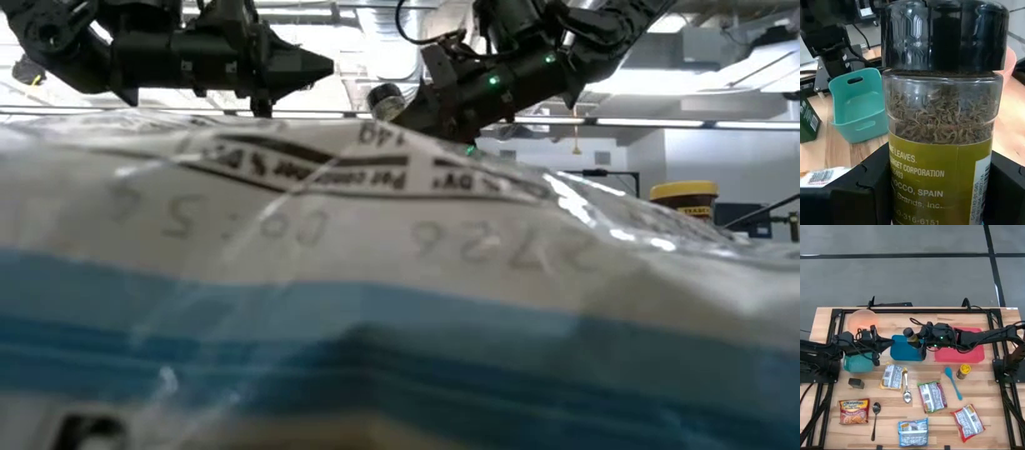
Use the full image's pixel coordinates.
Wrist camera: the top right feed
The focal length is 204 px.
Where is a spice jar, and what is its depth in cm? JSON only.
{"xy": [940, 106], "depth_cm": 5.9}
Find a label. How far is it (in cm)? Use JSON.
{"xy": [903, 169], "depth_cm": 6.8}
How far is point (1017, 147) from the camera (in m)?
0.305
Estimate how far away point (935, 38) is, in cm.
5.6
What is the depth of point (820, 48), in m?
0.428
